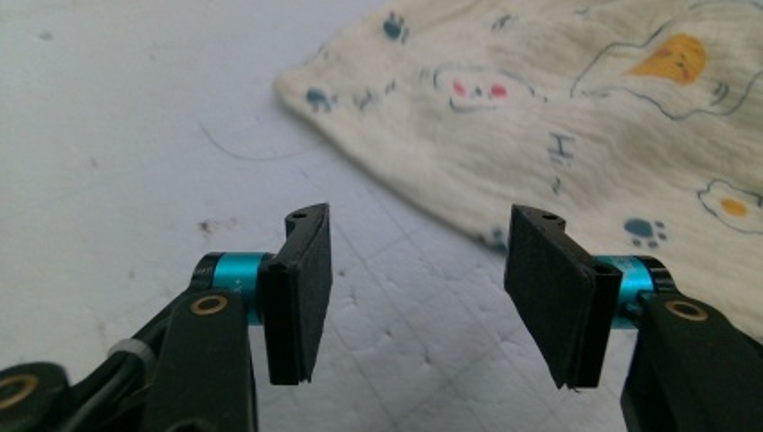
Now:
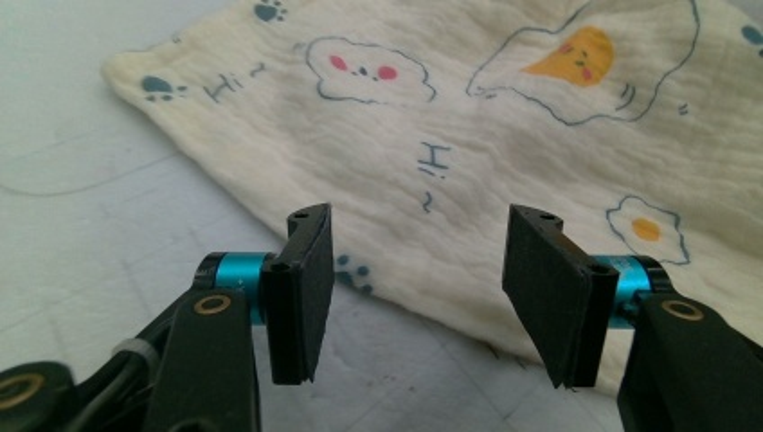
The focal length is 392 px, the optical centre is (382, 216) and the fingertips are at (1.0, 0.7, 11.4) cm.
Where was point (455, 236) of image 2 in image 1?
[579, 213]
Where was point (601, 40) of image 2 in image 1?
[694, 45]
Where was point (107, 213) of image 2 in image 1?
[306, 174]
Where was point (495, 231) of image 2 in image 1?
[609, 209]
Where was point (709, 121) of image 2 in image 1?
out of view
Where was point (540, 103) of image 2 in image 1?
[651, 100]
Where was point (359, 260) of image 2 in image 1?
[507, 230]
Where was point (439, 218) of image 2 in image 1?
[567, 199]
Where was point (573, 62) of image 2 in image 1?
[674, 63]
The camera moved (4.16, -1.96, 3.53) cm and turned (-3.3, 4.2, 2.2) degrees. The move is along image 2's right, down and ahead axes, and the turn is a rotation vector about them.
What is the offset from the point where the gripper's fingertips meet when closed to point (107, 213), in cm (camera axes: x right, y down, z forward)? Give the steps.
In image 1: (306, 174)
Lens distortion: small
With the camera's turn undone = (306, 174) rotated by (3.3, -4.2, -2.2) degrees = (273, 154)
Shift in x = 273 - 107 = 166 px
Pixels from centre = 273 - 382 = -109 px
Depth = (focal length * move right - pixels from centre * move ahead) / shift = (392 * 4.16 - (-109) * 3.53) / 166 = (1630.72 - (-384.77)) / 166 = 2015.49 / 166 = 12.1 cm
Right of the camera = (x - centre x) * depth / focal length = (107 - 382) * 12.1 / 392 = -8.5 cm
Down from the camera = (y - centre y) * depth / focal length = (213 - 216) * 12.1 / 392 = -0.1 cm
Offset = (right, down, depth) - fingertips = (-8.5, -0.1, 12.1) - (1.0, 0.7, 11.4) = (-9.5, -0.8, 0.7) cm
Would the fingertips close on that exact spot? no
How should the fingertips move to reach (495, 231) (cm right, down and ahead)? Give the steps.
In image 1: (609, 209)
Lens distortion: small
With the camera's turn undone = (609, 209) rotated by (3.3, -4.2, -2.2) degrees = (572, 179)
Shift in x = 572 - 495 = 77 px
Pixels from centre = 572 - 382 = 190 px
Depth = (focal length * move right - pixels from centre * move ahead) / shift = (392 * 4.16 - 190 * 3.53) / 77 = (1630.72 - 670.7) / 77 = 960.02 / 77 = 12.5 cm
Right of the camera = (x - centre x) * depth / focal length = (495 - 382) * 12.5 / 392 = 3.6 cm
Down from the camera = (y - centre y) * depth / focal length = (231 - 216) * 12.5 / 392 = 0.5 cm
Offset = (right, down, depth) - fingertips = (3.6, 0.5, 12.5) - (1.0, 0.7, 11.4) = (2.6, -0.2, 1.1) cm
Would the fingertips close on that exact spot? maybe
